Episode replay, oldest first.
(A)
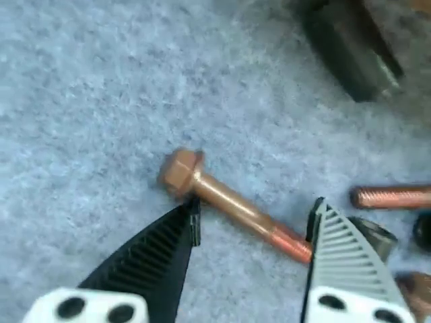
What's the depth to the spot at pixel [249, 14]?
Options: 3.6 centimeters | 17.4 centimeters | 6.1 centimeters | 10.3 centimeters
10.3 centimeters
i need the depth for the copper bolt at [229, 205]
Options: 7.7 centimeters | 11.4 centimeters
11.4 centimeters
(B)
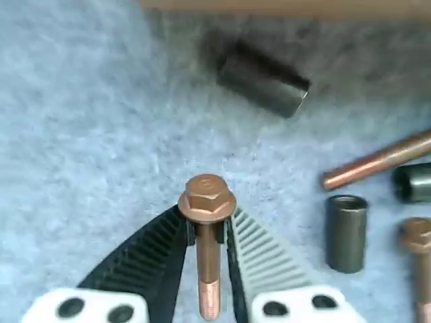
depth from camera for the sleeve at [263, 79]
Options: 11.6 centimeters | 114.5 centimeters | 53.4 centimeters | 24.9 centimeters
11.6 centimeters
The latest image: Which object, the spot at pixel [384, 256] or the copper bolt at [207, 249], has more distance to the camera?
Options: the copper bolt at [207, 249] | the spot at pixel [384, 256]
the spot at pixel [384, 256]
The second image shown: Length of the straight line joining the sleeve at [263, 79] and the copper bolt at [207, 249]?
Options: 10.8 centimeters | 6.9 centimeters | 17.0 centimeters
6.9 centimeters
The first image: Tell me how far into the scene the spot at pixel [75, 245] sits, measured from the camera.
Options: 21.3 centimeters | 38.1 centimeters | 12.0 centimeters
12.0 centimeters
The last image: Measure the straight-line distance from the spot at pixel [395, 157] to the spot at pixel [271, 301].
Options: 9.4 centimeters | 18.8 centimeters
9.4 centimeters
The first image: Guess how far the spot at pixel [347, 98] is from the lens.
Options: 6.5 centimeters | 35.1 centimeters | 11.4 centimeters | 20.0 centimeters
11.4 centimeters
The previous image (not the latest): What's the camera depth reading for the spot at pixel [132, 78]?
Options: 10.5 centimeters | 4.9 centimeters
10.5 centimeters
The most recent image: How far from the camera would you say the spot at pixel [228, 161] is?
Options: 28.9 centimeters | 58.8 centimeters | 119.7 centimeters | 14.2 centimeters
14.2 centimeters
